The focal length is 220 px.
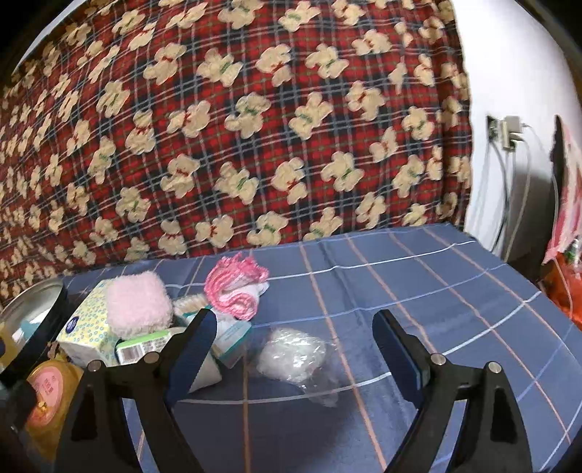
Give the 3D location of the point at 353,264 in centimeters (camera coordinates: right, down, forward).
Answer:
(9.0, 2.1, 33.2)

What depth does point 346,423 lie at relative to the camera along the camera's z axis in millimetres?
126

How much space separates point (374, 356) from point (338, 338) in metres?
0.041

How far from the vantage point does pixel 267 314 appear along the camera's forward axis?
0.812 feet

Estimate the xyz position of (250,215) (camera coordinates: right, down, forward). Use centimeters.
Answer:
(-7.6, -6.3, 39.0)

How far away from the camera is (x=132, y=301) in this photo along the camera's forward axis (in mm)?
170

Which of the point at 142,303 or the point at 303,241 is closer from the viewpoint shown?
the point at 142,303

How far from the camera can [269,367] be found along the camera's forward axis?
16.6 cm

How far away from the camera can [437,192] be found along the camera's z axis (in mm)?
419

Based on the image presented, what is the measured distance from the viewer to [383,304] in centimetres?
24.3

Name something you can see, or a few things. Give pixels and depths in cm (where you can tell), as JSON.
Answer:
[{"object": "clear-bagged white wad", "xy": [291, 355]}, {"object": "blue checked cloth", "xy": [436, 290], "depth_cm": 24.9}]

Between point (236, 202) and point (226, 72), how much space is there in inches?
9.04

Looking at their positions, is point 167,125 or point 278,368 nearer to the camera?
point 278,368

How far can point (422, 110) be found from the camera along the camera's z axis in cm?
33.1

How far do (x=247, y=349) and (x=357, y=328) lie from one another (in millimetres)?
113

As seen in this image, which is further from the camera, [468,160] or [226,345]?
[468,160]

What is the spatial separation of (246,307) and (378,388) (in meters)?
0.143

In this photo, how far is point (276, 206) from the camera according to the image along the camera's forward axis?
1.280ft
